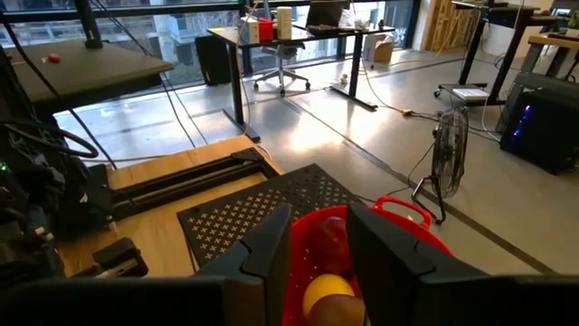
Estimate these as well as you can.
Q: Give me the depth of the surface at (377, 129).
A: approximately 8.9 feet
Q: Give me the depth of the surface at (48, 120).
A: approximately 2.3 feet
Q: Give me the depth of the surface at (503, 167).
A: approximately 7.3 feet
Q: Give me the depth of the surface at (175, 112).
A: approximately 9.5 feet
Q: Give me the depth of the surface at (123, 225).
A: approximately 1.7 feet
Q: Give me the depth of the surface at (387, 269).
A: approximately 0.2 feet
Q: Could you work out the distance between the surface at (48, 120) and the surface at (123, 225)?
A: approximately 1.3 feet
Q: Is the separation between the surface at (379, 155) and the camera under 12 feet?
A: yep
